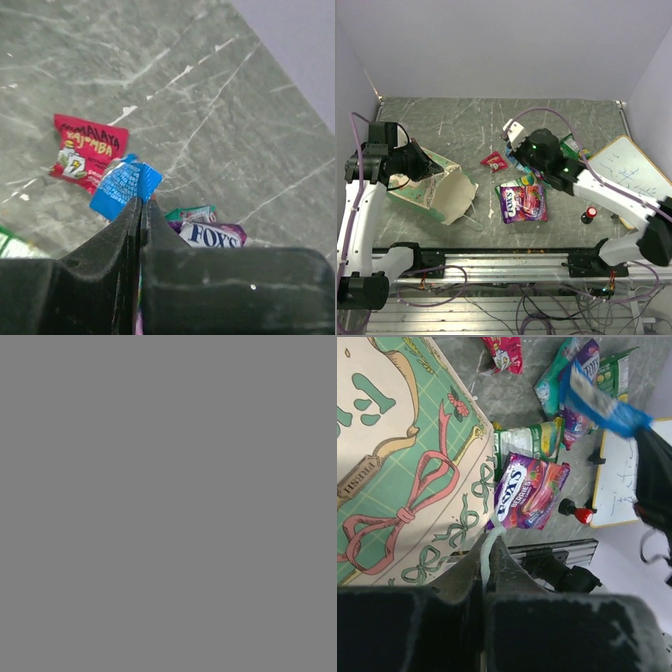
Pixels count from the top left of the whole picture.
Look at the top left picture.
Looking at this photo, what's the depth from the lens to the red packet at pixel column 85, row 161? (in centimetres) 33.6 cm.
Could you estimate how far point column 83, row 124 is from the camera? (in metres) 0.358 m.
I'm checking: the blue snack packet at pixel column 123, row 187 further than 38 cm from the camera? No.
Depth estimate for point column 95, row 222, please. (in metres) 0.351 m.
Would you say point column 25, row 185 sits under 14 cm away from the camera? No.
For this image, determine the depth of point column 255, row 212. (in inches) 17.5 in.
